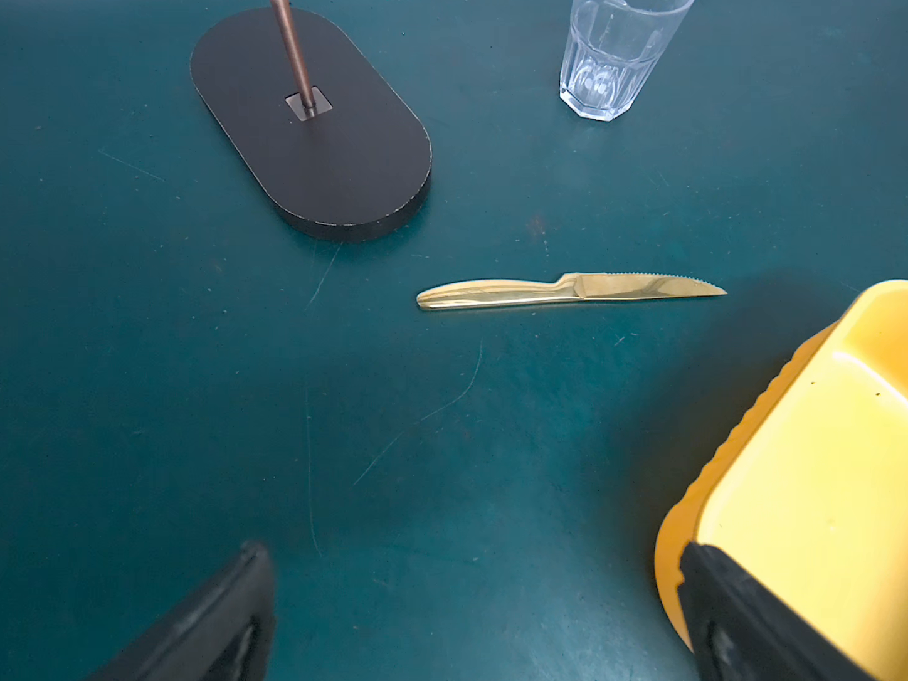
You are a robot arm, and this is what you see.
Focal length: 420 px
hmm, the shallow yellow plastic storage box @ column 893, row 489... left of my hand or right?
[A] left
[B] right
[B]
sideways move needed to align with the gold knife @ column 479, row 293? Measure in cm.
0.3 centimetres to the left
How far forward must the end effector still travel before its fingertips draw level with the gold knife @ column 479, row 293?
[A] 9.4 centimetres
[B] 2.1 centimetres
[C] 4.5 centimetres
[D] 19.8 centimetres
[D]
